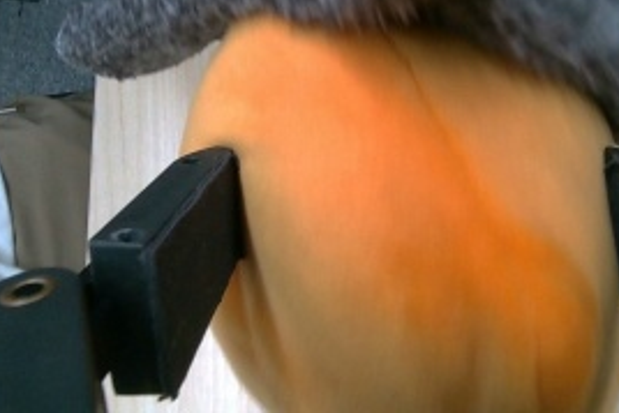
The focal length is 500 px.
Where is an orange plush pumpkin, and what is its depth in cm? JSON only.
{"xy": [423, 294], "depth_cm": 7.6}
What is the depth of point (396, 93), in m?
0.103
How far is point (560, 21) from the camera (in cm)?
9.6
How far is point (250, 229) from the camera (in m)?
0.085
